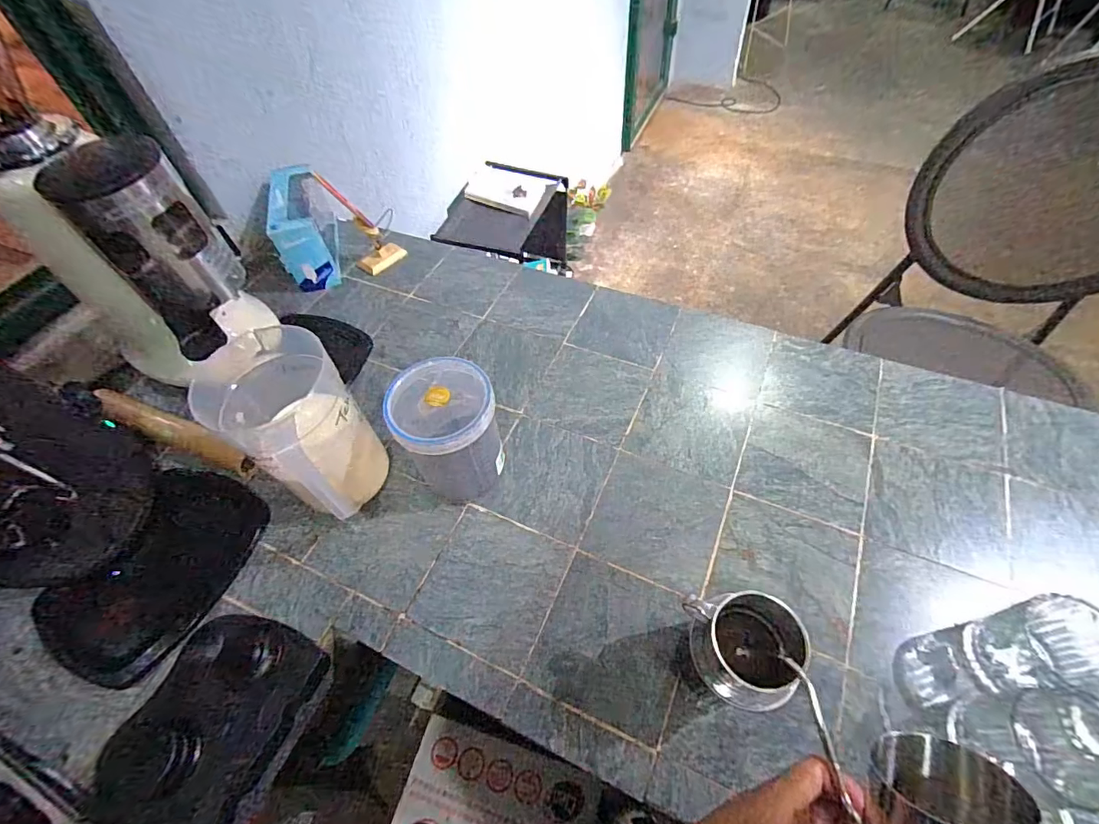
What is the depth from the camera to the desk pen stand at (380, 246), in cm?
87.8
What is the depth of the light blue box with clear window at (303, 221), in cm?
91.2
